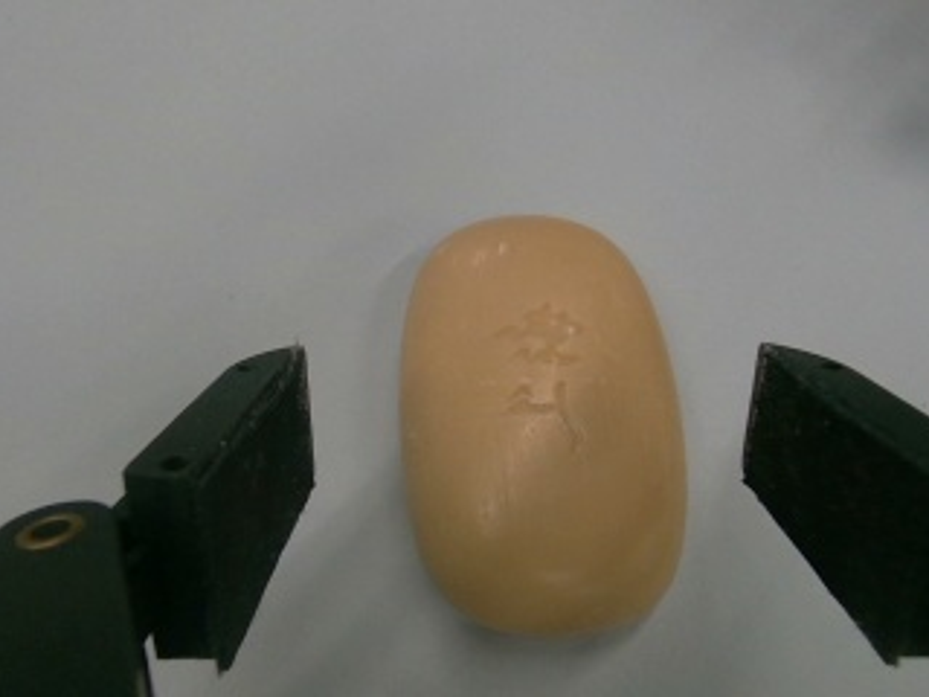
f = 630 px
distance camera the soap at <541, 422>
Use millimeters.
122
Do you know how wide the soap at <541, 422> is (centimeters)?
5.7
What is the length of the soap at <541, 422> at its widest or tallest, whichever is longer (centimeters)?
9.0
